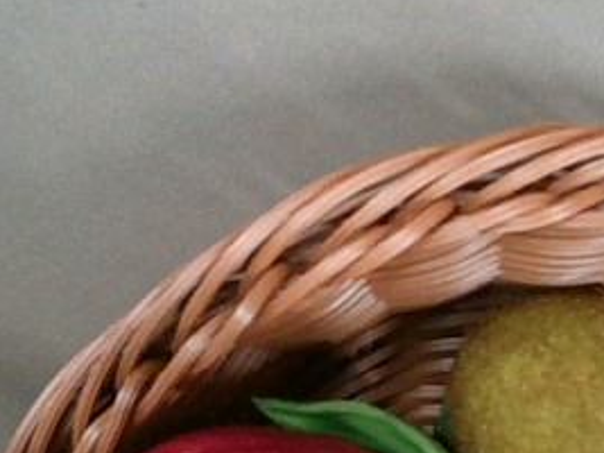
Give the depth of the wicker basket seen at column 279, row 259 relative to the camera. 14.5 cm
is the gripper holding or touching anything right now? no gripper is visible in the photo, so i can't see it holding or touching anything.
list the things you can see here woven basket, fuzzy yellow-green round object, red object, green leaf-like piece, grey surface
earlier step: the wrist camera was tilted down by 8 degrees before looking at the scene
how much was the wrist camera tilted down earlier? it was tilted down by 8 degrees.
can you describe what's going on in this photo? a brown woven basket sits on a plain grey surface, with its curved rim running across the view. inside it are a fuzzy yellow-green round thing and something red with a green leaf-like piece by it, both partly cut off by the edge of the photo.
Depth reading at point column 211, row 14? 20.5 cm
